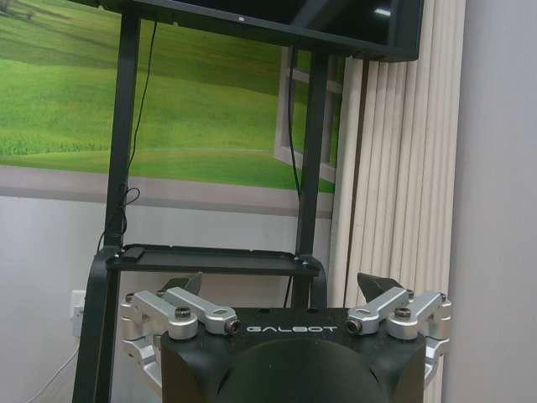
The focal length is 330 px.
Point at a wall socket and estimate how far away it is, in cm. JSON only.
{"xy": [77, 294], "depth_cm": 94.5}
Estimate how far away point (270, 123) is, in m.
1.037
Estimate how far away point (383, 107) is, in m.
0.959
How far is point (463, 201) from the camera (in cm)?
101.2
